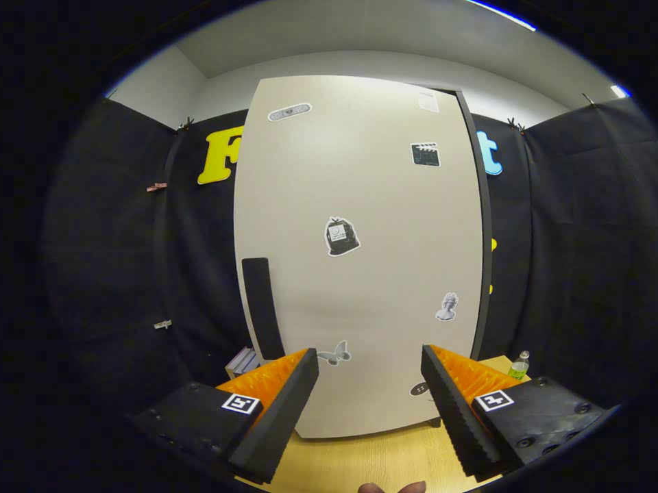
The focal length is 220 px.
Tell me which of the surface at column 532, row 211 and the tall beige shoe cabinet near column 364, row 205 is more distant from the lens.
The surface at column 532, row 211.

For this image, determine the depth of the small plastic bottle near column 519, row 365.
363 mm.

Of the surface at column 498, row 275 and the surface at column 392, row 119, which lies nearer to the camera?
The surface at column 392, row 119.

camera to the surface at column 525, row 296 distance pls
775 mm.

